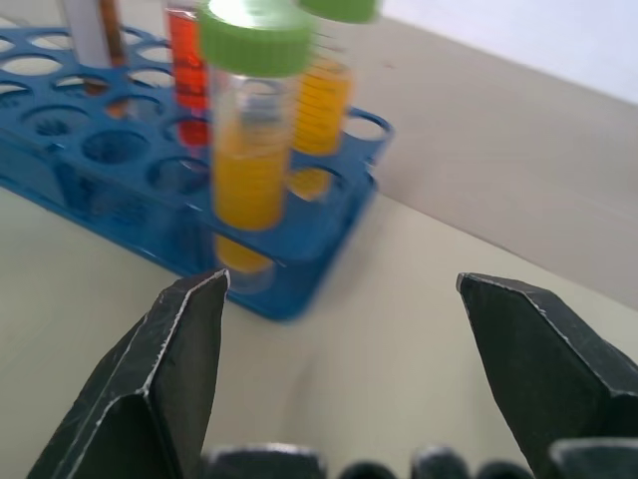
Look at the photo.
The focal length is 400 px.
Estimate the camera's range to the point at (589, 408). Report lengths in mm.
59 mm or so.

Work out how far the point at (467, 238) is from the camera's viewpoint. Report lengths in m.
0.252 m, roughly.

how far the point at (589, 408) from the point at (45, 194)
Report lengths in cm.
Just about 23.7 cm.

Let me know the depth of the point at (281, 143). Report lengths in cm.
13.2 cm.

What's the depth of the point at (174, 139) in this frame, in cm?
That's 19.2 cm.

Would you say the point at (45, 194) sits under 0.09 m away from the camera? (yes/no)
no

